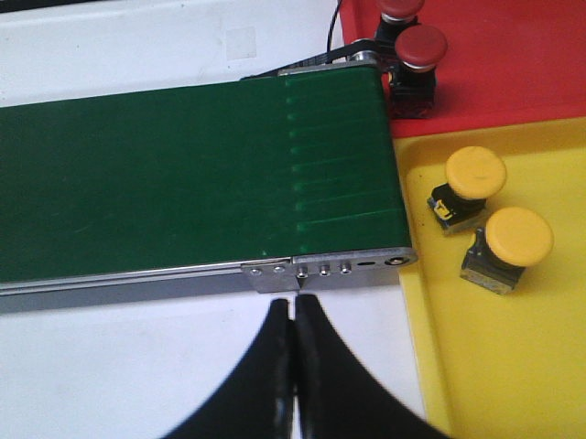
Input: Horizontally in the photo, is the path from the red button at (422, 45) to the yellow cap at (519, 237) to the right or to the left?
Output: right
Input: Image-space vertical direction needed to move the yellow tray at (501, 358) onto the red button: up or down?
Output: up
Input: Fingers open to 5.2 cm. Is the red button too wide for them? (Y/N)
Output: N
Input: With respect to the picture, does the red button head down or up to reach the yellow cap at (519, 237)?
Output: down
